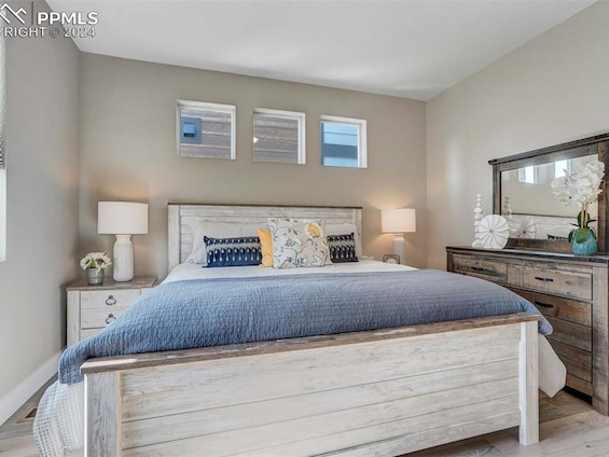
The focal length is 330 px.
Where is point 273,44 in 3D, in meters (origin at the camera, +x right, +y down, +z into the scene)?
(-0.26, -1.56, 2.83)

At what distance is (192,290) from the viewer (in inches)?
58.8

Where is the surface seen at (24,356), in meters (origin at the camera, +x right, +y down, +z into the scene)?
(-1.70, 0.77, 2.03)

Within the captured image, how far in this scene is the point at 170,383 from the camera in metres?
1.16

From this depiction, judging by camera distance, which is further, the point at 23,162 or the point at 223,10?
the point at 223,10

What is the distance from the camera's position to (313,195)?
11.8 ft

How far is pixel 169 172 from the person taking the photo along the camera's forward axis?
3.19m

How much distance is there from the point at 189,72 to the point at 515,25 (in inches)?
112

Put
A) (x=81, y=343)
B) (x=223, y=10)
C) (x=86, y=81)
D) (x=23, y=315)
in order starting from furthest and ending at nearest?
(x=86, y=81)
(x=223, y=10)
(x=23, y=315)
(x=81, y=343)

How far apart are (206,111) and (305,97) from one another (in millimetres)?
1052

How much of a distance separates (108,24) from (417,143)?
328 centimetres

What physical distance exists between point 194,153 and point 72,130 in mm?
1007

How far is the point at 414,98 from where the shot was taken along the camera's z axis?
3.98 m

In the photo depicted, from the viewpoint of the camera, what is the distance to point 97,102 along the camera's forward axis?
3024 mm

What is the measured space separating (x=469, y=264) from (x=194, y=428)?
248cm

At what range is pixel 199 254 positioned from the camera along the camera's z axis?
2896 mm

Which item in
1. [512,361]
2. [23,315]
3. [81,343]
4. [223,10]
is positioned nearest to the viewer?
[81,343]

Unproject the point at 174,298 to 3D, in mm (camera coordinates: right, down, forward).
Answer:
(-528, 282, 1355)

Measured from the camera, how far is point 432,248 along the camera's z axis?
156 inches

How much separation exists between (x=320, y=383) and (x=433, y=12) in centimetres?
257

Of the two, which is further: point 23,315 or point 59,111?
point 59,111

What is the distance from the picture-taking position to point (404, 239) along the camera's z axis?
3.97m
